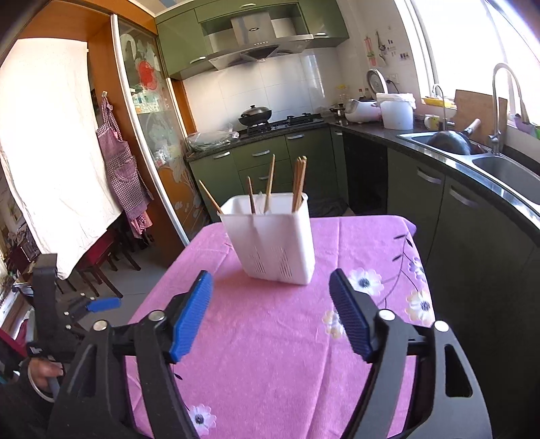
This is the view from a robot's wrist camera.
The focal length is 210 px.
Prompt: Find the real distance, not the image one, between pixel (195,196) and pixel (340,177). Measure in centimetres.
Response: 132.2cm

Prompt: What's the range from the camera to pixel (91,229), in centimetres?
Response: 86.4cm

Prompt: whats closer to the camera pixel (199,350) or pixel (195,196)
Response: Pixel (199,350)

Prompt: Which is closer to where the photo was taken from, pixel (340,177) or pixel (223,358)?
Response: Pixel (223,358)

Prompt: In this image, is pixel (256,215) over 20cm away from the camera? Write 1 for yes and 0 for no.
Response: 1

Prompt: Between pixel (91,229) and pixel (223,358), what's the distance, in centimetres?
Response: 111.5cm

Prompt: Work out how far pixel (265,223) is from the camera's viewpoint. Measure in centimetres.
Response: 30.6cm

